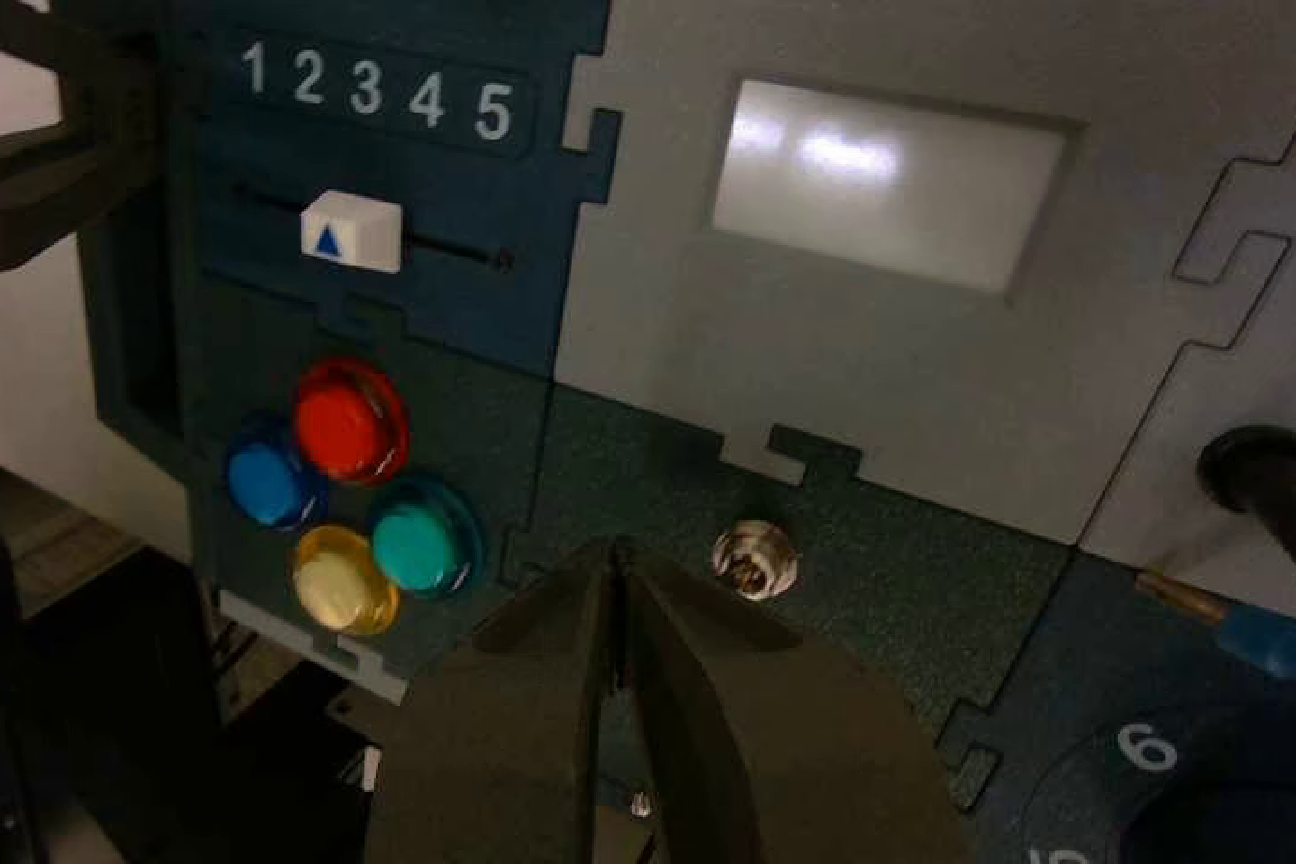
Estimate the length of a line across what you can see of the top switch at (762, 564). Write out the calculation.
True size: about 1.7 cm
Edges: (725, 527), (787, 589)
Size in pixels = sqrt((787 - 725)^2 + (589 - 527)^2) = 88 px
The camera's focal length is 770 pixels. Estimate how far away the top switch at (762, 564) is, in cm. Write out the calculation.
Distance = focal length * true size / size in pixels = 770 * 1.7 / 88 = 14.9 cm
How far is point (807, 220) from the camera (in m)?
0.129
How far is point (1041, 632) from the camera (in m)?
0.136
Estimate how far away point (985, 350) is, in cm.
12.5
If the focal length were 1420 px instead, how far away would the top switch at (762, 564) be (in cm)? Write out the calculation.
Distance = focal length * true size / size in pixels = 1420 * 1.7 / 88 = 27.4 cm
